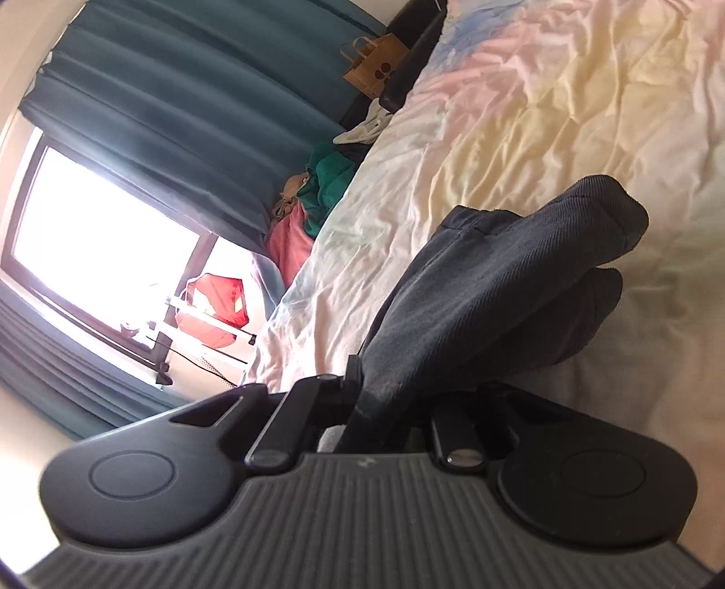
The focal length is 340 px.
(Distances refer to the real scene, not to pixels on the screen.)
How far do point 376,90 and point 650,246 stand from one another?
1558 mm

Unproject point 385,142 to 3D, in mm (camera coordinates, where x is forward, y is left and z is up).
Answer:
(643, -33, 281)

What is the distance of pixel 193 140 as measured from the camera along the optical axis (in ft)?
4.515

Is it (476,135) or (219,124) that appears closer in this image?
(476,135)

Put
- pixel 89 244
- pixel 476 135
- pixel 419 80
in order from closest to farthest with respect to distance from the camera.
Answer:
pixel 476 135 → pixel 419 80 → pixel 89 244

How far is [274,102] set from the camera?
1464mm

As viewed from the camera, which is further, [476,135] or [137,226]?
[137,226]

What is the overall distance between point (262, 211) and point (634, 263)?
1.528 m

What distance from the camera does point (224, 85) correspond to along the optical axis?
1368mm

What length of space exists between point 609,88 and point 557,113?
6.8cm

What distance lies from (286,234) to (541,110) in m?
1.222

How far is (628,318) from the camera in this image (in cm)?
15.1

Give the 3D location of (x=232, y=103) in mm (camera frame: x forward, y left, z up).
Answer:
(1401, 672, 879)

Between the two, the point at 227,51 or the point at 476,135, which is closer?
the point at 476,135

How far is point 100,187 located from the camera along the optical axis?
4.698 feet

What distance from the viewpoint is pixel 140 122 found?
124.8 centimetres

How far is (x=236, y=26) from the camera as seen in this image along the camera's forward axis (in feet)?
4.260

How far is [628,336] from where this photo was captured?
0.146 m

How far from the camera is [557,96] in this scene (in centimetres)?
28.3

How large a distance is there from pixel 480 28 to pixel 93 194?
80.12 inches

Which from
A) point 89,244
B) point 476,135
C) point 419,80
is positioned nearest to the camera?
point 476,135

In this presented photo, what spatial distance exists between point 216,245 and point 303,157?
24.89 inches

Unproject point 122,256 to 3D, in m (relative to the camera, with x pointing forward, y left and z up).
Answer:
(1.572, 1.430, 0.144)
